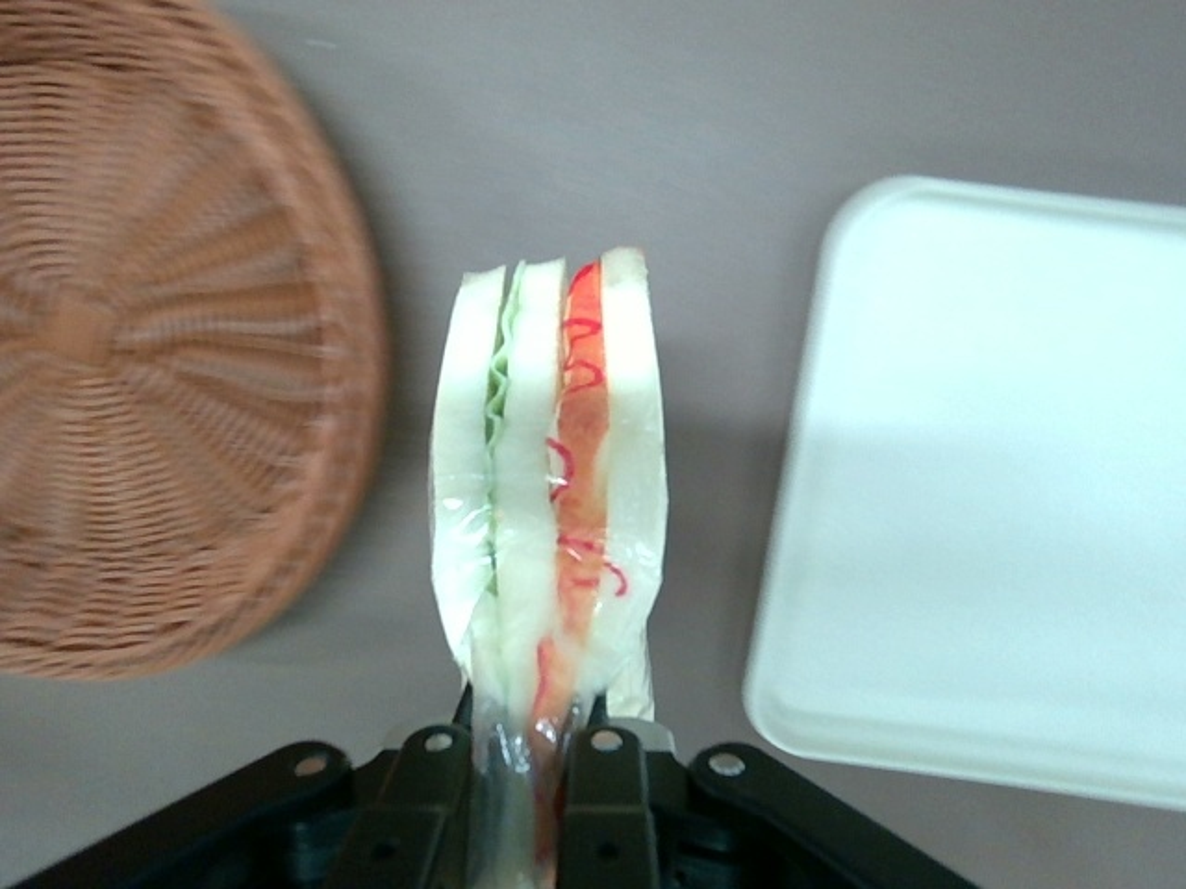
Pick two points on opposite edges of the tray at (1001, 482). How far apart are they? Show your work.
Actual size ≈ 27.5 cm
Opposite edges: (960, 779), (1030, 192)
Size in pixels = √((1030 - 960)² + (779 - 192)²) = 591 px
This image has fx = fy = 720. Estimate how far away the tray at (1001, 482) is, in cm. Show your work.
Distance = focal length × actual size / size in pixels = 720 × 27.5 / 591 = 33.5 cm
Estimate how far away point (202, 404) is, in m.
0.32
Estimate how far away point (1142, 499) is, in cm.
32.0
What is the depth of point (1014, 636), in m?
0.34
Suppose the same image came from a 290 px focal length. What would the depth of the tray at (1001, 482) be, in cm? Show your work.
Distance = focal length × actual size / size in pixels = 290 × 27.5 / 591 = 13.5 cm
